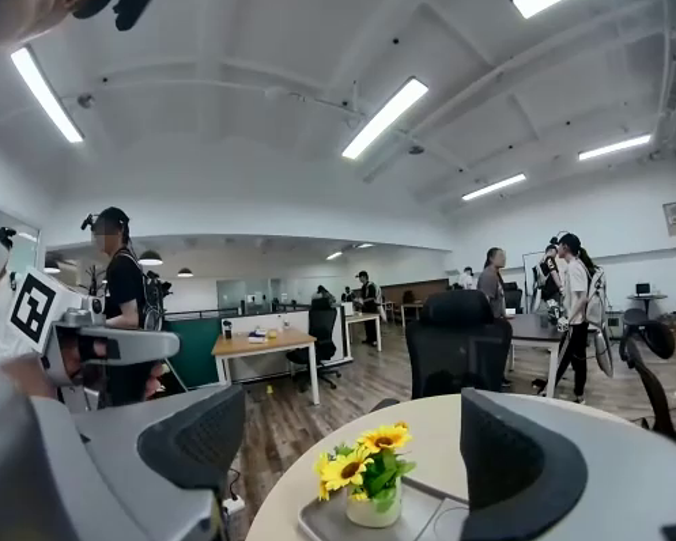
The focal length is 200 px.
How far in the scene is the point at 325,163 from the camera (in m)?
3.665

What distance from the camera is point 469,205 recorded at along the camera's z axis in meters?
4.613

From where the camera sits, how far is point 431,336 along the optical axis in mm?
946

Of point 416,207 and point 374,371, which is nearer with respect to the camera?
point 374,371

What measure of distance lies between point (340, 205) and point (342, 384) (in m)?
2.977

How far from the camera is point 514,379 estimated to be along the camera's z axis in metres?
1.833

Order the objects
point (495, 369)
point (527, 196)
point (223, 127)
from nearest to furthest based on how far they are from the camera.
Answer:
point (495, 369) < point (223, 127) < point (527, 196)

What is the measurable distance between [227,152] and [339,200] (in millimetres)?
2075

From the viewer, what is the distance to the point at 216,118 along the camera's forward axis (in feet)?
7.968

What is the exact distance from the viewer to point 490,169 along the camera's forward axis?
3.356 metres

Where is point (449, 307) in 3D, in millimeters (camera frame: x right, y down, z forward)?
(549, 178, 922)

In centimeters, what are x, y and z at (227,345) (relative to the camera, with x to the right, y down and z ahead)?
(-112.9, 75.1, 187.0)

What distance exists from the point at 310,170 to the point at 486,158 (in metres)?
3.216

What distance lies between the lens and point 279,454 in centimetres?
119.0

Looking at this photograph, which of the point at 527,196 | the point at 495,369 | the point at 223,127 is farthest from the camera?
the point at 527,196

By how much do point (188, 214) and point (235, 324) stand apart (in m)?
1.745

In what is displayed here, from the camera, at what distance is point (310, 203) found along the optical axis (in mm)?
3458

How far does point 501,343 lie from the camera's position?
29.80 inches

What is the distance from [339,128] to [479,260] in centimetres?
420.9

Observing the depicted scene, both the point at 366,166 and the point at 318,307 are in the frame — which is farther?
the point at 366,166

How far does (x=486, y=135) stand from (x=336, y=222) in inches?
115.44

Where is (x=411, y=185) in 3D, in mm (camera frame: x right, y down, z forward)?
(1654, -1961, 4409)

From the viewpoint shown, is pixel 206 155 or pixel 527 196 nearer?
pixel 206 155
